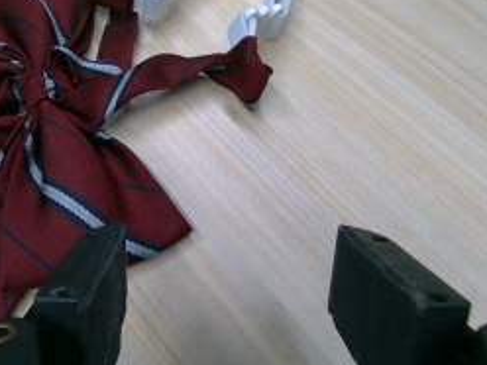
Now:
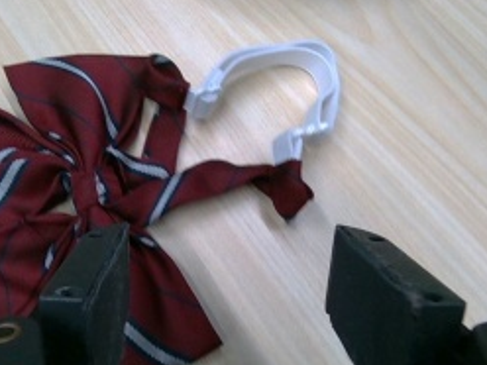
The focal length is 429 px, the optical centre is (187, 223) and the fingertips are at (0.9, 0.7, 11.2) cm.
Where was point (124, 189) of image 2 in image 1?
[75, 84]
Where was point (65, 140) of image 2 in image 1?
[11, 45]
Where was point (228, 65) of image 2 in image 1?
out of view
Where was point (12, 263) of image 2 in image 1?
out of view
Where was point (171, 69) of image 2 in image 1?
out of view
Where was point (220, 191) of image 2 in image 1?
[175, 82]
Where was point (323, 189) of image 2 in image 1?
[284, 75]
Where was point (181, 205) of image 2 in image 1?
[136, 96]
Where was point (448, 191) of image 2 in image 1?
[415, 69]
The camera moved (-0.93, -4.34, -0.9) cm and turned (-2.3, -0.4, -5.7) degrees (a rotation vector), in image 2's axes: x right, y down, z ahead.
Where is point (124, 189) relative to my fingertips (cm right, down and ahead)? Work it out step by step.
Same point in image 1: (75, 84)
Lens distortion: small
Corrected for the turn = (75, 84) rotated by (2.3, 0.4, 5.7) degrees = (92, 54)
Parallax in y = 54 - 189 = -135 px
Pixels from centre = 54 - 223 = -169 px
Depth = (focal length * move down - pixels from centre * move ahead) / parallax = (429 * (-4.34) - (-169) * (-0.9)) / (-135) = (-1861.86 - 152.1) / (-135) = -2013.96 / (-135) = 14.9 cm
Right of the camera = (x - centre x) * depth / focal length = (124 - 187) * 14.9 / 429 = -2.2 cm
Down from the camera = (y - centre y) * depth / focal length = (189 - 223) * 14.9 / 429 = -1.2 cm
From the fingertips = (right, down, depth) - fingertips = (-2.2, -1.2, 14.9) - (0.9, 0.7, 11.2) = (-3.1, -1.9, 3.7) cm
Would the fingertips close on that exact spot? no
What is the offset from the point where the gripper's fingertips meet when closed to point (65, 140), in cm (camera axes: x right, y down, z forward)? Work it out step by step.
Same point in image 1: (11, 45)
Lens distortion: small
Corrected for the turn = (11, 45) rotated by (2.3, 0.4, 5.7) degrees = (31, 8)
Parallax in y = 8 - 140 = -132 px
Pixels from centre = 8 - 223 = -215 px
Depth = (focal length * move down - pixels from centre * move ahead) / parallax = (429 * (-4.34) - (-215) * (-0.9)) / (-132) = (-1861.86 - 193.5) / (-132) = -2055.36 / (-132) = 15.6 cm
Right of the camera = (x - centre x) * depth / focal length = (65 - 187) * 15.6 / 429 = -4.4 cm
Down from the camera = (y - centre y) * depth / focal length = (140 - 223) * 15.6 / 429 = -3.0 cm
From the fingertips = (right, down, depth) - fingertips = (-4.4, -3.0, 15.6) - (0.9, 0.7, 11.2) = (-5.3, -3.7, 4.4) cm
Would the fingertips close on that exact spot? no
